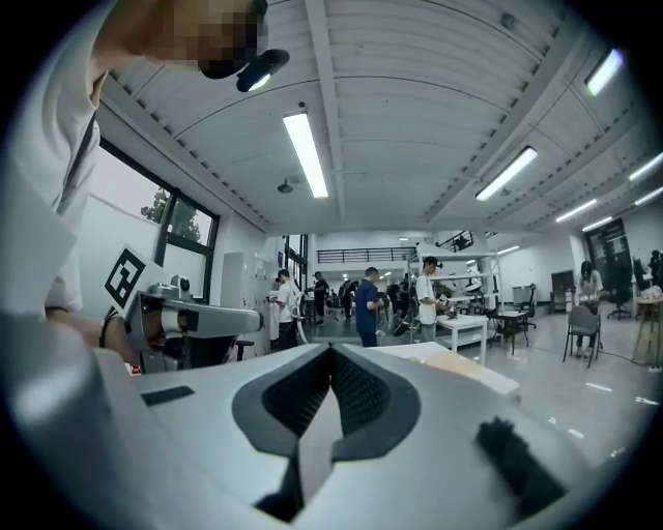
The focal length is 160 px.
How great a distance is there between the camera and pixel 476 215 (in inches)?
117.82

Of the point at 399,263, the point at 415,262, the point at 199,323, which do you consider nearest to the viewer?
the point at 199,323

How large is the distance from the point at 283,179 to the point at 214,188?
42.54 inches

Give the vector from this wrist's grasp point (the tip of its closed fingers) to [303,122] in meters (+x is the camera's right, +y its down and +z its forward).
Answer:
(-0.255, -1.245, 0.901)

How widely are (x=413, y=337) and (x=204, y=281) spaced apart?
4.086 m

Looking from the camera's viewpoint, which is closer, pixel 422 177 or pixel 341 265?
pixel 422 177

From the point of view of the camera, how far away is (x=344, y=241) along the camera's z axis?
4732 mm

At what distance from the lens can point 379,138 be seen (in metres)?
1.489

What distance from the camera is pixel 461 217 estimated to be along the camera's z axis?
10.452 feet

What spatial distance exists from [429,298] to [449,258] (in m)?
1.644

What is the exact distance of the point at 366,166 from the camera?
6.404 feet

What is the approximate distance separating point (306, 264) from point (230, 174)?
3112 millimetres

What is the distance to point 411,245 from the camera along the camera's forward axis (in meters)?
4.510

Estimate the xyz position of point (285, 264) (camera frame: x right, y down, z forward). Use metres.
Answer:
(-1.488, -0.048, 4.579)

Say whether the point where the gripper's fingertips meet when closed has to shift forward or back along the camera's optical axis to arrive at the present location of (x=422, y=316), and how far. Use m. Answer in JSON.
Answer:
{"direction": "forward", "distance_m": 1.655}

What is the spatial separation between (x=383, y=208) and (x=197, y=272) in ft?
11.997

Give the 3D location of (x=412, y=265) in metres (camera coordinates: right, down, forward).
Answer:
(1.690, -0.013, 3.161)

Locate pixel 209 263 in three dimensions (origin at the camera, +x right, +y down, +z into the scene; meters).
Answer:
(-2.101, -0.045, 2.211)

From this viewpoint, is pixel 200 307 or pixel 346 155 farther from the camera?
pixel 346 155

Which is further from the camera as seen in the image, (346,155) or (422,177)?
(422,177)

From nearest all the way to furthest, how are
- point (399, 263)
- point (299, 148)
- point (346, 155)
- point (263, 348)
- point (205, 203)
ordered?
point (299, 148)
point (346, 155)
point (205, 203)
point (263, 348)
point (399, 263)

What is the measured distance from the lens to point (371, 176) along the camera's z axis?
7.087 ft

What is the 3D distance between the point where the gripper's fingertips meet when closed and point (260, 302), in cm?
284.4

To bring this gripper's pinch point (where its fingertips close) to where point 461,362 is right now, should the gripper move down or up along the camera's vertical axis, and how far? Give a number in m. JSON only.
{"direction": "down", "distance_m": 0.476}

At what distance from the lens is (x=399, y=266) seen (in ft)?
14.721

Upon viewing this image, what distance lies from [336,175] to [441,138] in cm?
143.9

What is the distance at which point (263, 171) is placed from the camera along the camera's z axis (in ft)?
6.358
